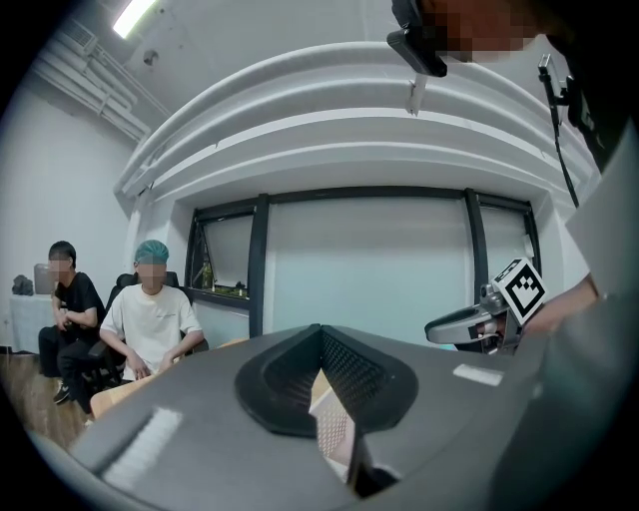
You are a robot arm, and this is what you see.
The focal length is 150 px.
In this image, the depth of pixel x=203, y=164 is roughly 100.8 cm.
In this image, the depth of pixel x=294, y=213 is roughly 123.1 cm.
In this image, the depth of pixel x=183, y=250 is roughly 130.2 cm.
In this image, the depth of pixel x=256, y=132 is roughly 80.8 cm.
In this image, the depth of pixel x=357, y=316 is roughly 101.5 cm.
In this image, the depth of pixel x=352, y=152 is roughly 80.0 cm.
